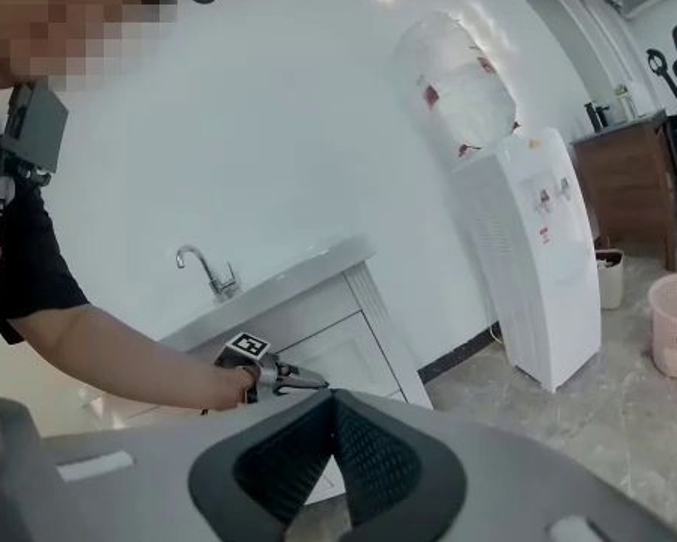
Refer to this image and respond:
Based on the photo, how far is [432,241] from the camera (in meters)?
0.952

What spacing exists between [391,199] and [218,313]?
2.569ft

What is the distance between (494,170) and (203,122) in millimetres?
1122

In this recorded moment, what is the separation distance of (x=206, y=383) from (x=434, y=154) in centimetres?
111.2

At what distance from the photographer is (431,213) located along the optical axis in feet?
3.078

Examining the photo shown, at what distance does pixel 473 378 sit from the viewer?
0.895m

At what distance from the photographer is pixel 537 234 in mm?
508

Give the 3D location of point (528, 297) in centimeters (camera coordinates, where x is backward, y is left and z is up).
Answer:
(-59.8, -59.9, -7.8)

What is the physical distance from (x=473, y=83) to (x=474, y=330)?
1027 mm

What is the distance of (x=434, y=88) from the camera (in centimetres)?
58.6

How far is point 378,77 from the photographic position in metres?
0.859

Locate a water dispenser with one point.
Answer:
(531, 261)

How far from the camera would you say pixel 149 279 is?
0.864 meters

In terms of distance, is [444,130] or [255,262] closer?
[444,130]

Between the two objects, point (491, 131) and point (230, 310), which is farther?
point (491, 131)

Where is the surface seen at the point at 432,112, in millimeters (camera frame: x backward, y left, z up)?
(-671, -325, 549)

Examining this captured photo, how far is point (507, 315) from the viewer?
75.5 cm

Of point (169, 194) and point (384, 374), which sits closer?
point (384, 374)
